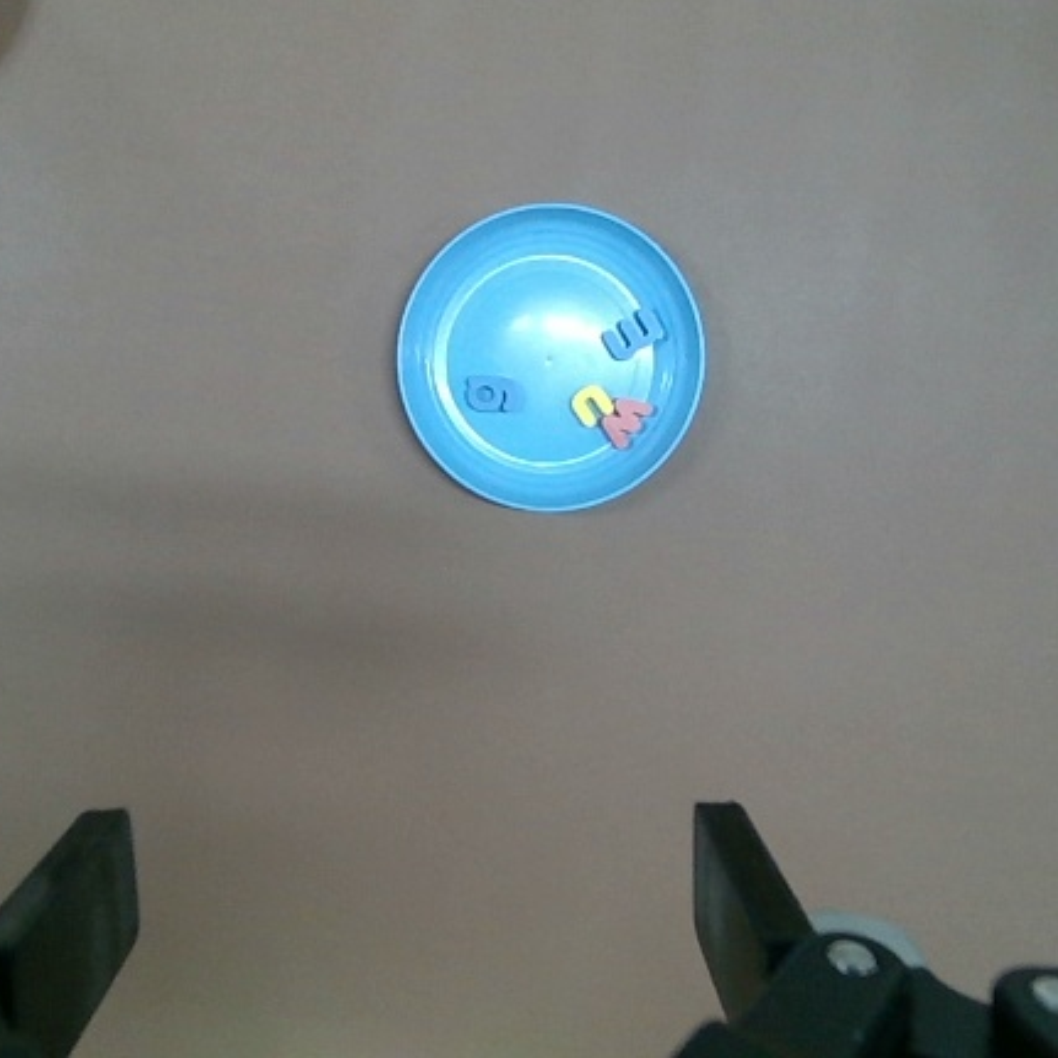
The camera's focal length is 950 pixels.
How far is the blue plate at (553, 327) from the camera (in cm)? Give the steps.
Physical size ~ 19.6 cm
Edges: (551, 204), (551, 509)
Size in pixels = 509 - 204 = 305 px
Distance from the camera = focal length * physical size / size in pixels = 950 * 19.6 / 305 = 61.0 cm
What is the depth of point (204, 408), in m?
0.645
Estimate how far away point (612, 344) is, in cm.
62.6
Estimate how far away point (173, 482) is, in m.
0.650
